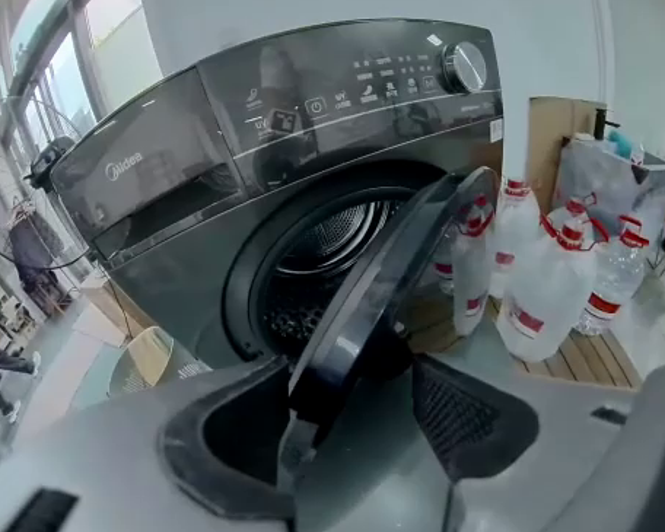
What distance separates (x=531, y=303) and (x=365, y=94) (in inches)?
27.44

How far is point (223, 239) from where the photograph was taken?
0.22m

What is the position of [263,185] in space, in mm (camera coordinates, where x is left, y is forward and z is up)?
(68, 202, 77)

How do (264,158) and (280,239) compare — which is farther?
(280,239)

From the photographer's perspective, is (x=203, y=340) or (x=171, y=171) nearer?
(x=171, y=171)

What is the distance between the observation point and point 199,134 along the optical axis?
16.0 centimetres

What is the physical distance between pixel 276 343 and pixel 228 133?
1.000 ft

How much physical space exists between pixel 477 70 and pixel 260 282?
381 mm

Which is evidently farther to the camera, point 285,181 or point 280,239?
point 280,239

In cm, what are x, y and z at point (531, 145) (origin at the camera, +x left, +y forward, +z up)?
(-102.2, 78.1, 61.3)

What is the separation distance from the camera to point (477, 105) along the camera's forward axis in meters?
0.22

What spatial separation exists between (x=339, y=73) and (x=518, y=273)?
2.254 ft

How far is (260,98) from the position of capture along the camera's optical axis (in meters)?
0.16

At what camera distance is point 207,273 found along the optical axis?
0.24 metres

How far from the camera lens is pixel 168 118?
0.14 meters

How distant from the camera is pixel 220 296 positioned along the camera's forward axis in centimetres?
25.8

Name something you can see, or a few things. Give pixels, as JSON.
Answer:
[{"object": "door", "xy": [368, 293]}]

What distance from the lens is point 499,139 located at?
0.26 metres
